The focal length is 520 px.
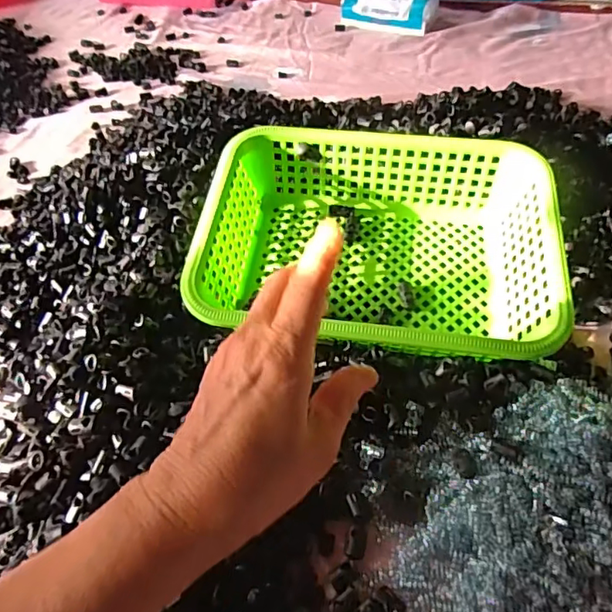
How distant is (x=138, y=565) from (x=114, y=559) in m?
0.010

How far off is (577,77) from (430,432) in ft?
2.191

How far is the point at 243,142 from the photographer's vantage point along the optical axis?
0.489 meters

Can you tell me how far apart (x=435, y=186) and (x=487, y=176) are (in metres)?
0.049

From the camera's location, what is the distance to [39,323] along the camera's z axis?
1.623 feet

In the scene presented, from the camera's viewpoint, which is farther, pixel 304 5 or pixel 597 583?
pixel 304 5

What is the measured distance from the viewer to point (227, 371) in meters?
0.246

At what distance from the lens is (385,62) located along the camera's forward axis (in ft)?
2.767

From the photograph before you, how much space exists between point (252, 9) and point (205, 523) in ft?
3.397

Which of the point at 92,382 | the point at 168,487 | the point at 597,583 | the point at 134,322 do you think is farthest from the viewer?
the point at 134,322

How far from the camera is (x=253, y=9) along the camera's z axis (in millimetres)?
1001

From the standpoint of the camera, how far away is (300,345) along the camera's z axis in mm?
243

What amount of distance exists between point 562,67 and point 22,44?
956mm

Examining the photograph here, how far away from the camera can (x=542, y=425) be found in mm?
401

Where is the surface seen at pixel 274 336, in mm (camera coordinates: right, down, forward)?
(-15, 14, 245)

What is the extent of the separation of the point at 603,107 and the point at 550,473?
59.7 centimetres

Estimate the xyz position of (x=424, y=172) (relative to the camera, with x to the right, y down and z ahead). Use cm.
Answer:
(11.7, -13.2, 50.8)

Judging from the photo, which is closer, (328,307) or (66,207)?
(328,307)

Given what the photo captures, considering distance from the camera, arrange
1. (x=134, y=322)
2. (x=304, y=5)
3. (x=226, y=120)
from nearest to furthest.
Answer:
1. (x=134, y=322)
2. (x=226, y=120)
3. (x=304, y=5)

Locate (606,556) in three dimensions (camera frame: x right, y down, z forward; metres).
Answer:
(0.194, 0.161, 0.348)

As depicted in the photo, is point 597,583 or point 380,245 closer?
point 597,583

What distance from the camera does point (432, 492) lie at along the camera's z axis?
380 mm

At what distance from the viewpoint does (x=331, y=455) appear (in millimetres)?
258
